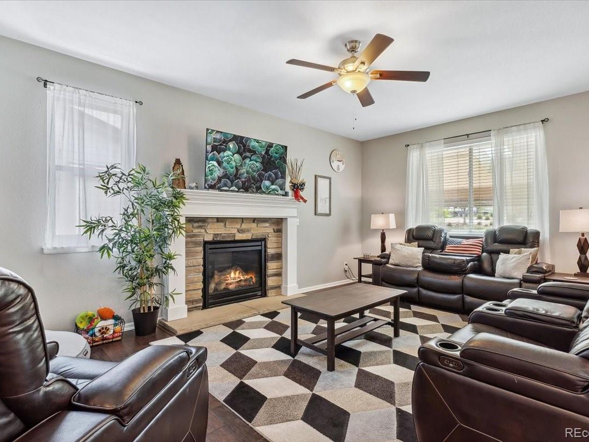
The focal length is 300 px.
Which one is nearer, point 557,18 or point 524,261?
point 557,18

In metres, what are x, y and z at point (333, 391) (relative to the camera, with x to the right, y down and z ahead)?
(0.26, 1.13, 2.02)

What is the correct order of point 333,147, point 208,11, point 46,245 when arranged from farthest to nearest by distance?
point 333,147 → point 46,245 → point 208,11

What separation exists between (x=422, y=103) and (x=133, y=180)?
11.7ft

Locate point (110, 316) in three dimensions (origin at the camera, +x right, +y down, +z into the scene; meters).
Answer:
(-1.76, 0.92, 2.96)

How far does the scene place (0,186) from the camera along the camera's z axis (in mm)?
2593

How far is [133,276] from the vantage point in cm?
302

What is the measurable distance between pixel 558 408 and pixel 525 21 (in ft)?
8.84

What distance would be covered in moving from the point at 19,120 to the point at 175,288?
2.05 m

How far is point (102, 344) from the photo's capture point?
285 centimetres

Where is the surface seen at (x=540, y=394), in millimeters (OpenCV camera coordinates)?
(843, 593, 1019)

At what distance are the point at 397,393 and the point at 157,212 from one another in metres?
2.57

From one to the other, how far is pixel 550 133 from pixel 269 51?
370 cm

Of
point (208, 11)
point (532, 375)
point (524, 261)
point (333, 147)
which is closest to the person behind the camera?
point (532, 375)

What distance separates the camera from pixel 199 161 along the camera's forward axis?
3783 millimetres

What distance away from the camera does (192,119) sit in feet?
12.2

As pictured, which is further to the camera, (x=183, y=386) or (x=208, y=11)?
(x=208, y=11)

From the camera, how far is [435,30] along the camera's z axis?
244 centimetres

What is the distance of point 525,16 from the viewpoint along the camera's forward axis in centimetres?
225

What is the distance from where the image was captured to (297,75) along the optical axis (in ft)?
10.6

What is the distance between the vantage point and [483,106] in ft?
13.4

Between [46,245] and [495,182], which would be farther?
[495,182]

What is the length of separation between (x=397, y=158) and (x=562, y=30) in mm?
3038
